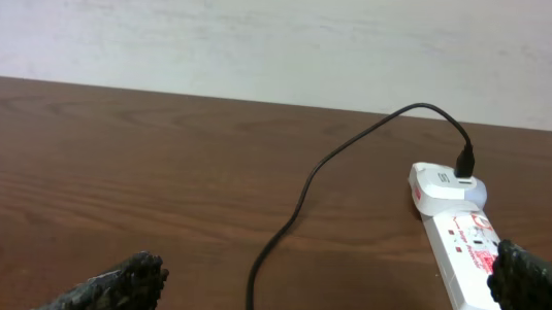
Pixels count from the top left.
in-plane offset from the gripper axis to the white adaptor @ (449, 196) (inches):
right: 5.1, then down: 4.0
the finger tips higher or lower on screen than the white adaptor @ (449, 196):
lower
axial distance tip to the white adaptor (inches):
8.4
